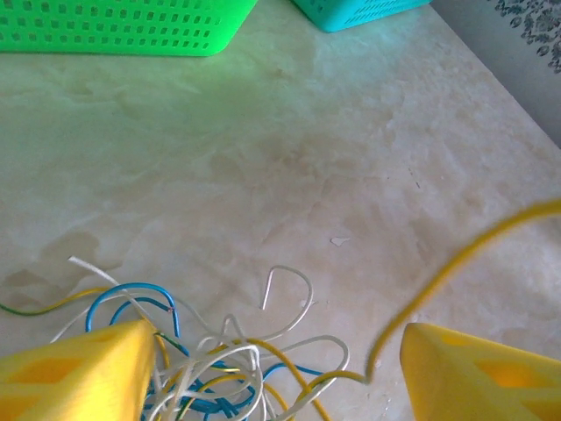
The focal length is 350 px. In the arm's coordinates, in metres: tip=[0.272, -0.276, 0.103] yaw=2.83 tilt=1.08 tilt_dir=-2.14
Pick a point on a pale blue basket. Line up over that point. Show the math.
Pale blue basket: at (331, 15)
Where the gripper would land: (200, 374)
Gap right in the picture ≈ 0.080 m
Gap up in the picture ≈ 0.316 m
Picture right, in the arm's axes = (cos(yaw), sin(yaw)) = (cos(2.83), sin(2.83)) = (-0.952, 0.307)
Picture up, in the arm's axes = (-sin(yaw), cos(yaw)) = (-0.307, -0.952)
Move = gap right × picture right + gap up × picture up = 0.080 × (-0.952, 0.307) + 0.316 × (-0.307, -0.952) = (-0.173, -0.276) m
Target = tip + move = (0.272, -0.276) + (-0.173, -0.276) = (0.099, -0.552) m
Distance to move = √((-0.173)² + (-0.276)²) = 0.326 m
Lined up before the move (within 0.02 m)? 0.326 ≥ 0.02, so no
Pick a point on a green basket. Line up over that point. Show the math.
Green basket: at (106, 26)
Where the gripper would land: (200, 374)
Gap right in the picture ≈ -0.084 m
Gap up in the picture ≈ 0.170 m
Picture right, in the arm's axes = (cos(yaw), sin(yaw)) = (cos(2.83), sin(2.83)) = (-0.952, 0.307)
Picture up, in the arm's axes = (-sin(yaw), cos(yaw)) = (-0.307, -0.952)
Move = gap right × picture right + gap up × picture up = -0.084 × (-0.952, 0.307) + 0.170 × (-0.307, -0.952) = (0.028, -0.188) m
Target = tip + move = (0.272, -0.276) + (0.028, -0.188) = (0.300, -0.464) m
Distance to move = √(0.028² + (-0.188)²) = 0.190 m
Lined up before the move (within 0.02 m)? 0.190 ≥ 0.02, so no
